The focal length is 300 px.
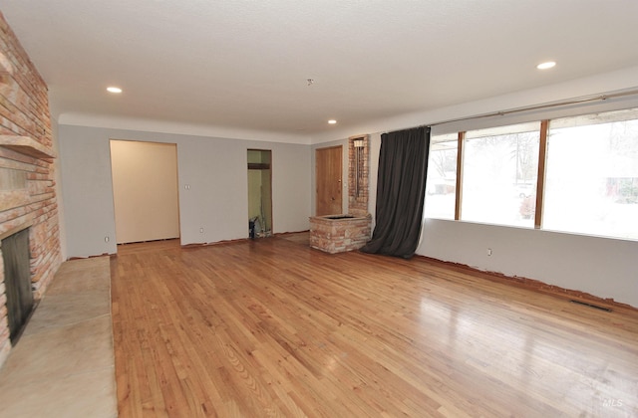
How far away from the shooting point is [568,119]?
11.5 feet

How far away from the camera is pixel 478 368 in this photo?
82.0 inches

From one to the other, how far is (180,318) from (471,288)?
3312 mm

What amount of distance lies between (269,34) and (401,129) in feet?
11.6

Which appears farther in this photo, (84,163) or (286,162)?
(286,162)

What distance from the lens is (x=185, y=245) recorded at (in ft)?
19.6

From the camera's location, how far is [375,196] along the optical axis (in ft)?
19.3

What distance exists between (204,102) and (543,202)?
4.62 m

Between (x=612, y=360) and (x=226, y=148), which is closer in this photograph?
(x=612, y=360)

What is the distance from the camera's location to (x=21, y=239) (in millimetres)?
2387

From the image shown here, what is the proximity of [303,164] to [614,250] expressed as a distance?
5.83 meters

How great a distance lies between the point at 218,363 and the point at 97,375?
0.71 meters

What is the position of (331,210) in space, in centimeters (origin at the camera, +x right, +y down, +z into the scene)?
(30, 4, 710)

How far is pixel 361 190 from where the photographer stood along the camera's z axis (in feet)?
20.0

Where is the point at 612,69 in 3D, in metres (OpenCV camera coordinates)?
(2.96, -1.41, 3.00)

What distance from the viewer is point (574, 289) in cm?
344

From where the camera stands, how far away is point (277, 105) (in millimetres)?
4348

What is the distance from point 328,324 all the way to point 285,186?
16.2ft

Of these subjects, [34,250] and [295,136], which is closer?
[34,250]

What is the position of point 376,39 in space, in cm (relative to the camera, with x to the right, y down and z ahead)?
(45, -132, 231)

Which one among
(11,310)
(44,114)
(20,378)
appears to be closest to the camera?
(20,378)

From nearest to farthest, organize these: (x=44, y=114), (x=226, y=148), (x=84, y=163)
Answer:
(x=44, y=114) < (x=84, y=163) < (x=226, y=148)

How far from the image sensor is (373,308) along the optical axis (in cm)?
308
